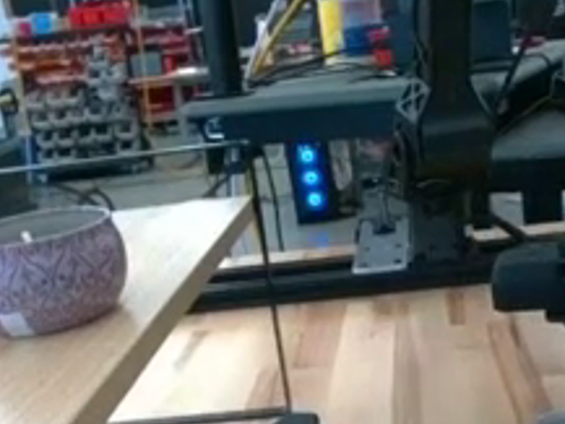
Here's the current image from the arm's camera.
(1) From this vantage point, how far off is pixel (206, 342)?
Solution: Approximately 0.727 m
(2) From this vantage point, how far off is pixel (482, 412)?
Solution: Approximately 0.518 m
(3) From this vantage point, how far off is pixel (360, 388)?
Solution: Approximately 0.579 m
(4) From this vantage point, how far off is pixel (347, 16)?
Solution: Approximately 1.686 m
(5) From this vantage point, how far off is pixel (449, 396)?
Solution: Approximately 0.544 m
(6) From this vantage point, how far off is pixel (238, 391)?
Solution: Approximately 0.629 m
